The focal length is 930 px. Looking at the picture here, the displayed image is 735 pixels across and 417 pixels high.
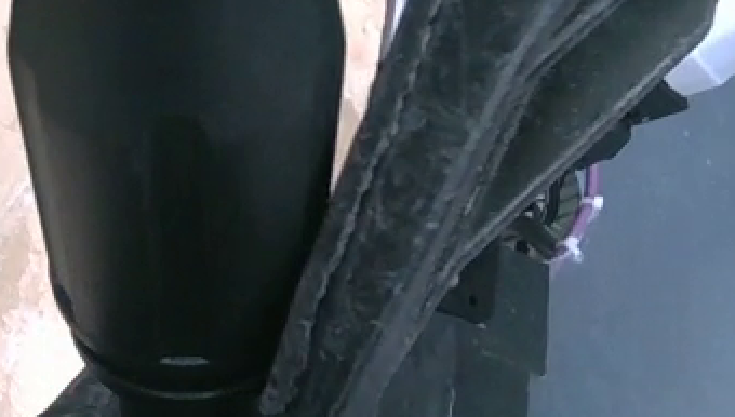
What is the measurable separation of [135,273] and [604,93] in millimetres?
58

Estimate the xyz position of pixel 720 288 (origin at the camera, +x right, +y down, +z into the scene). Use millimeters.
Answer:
(229, 52, 639)

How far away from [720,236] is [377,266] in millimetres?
630

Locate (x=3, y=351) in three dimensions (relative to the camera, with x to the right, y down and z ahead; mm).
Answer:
(-144, 56, 351)

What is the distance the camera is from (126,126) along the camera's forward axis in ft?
0.237

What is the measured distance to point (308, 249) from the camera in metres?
0.088

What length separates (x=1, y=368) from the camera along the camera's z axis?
0.349 metres

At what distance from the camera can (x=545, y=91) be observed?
10.7cm

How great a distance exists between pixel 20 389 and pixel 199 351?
29.5cm

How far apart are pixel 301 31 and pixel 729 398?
1.952 feet

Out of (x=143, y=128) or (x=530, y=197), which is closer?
(x=143, y=128)

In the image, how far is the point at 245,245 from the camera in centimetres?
8.2

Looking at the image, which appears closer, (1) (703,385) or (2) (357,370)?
(2) (357,370)

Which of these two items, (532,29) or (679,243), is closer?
(532,29)

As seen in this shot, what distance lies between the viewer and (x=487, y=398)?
48.7 cm

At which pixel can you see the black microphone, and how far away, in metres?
(171, 113), 0.072 metres

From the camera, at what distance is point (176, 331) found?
8.6 centimetres

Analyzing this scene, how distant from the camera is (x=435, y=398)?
0.466 metres
